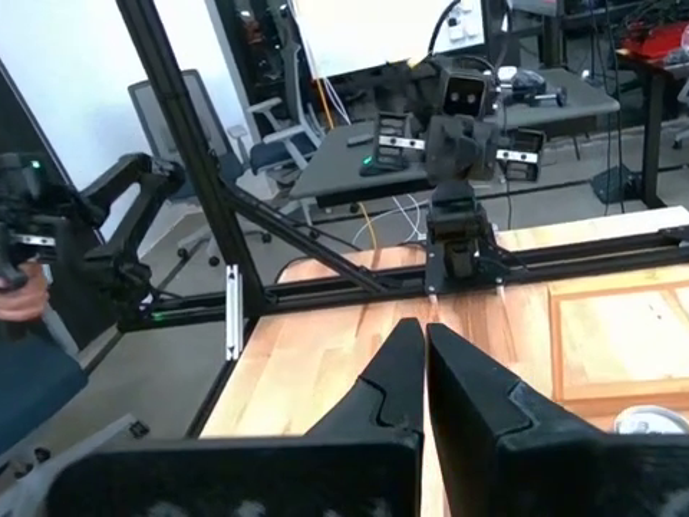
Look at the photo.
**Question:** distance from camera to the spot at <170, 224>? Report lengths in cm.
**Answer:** 381.6 centimetres

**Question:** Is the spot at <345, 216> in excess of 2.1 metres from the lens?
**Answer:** Yes

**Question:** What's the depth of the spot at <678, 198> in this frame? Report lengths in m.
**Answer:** 2.332 metres

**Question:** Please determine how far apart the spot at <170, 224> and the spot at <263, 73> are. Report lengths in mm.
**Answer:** 1379 millimetres

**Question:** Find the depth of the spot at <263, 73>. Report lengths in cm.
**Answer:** 354.9 centimetres

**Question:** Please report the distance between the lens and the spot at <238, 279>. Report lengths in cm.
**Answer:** 79.7 centimetres

